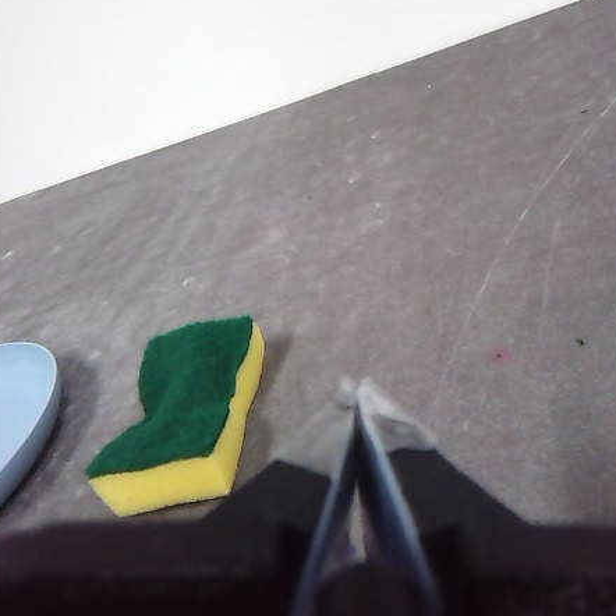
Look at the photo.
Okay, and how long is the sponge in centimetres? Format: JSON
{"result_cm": 11.0}
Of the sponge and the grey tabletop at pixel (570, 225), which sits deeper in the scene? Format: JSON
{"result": "grey tabletop"}
